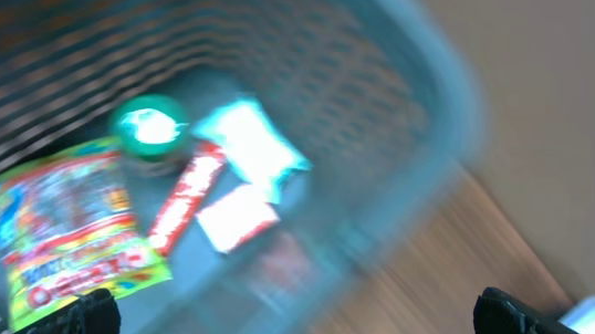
**Question:** Estimate how far the ribbed green lid sits to the left or right of the gripper tips. Answer in cm.
**Answer:** 14.5cm left

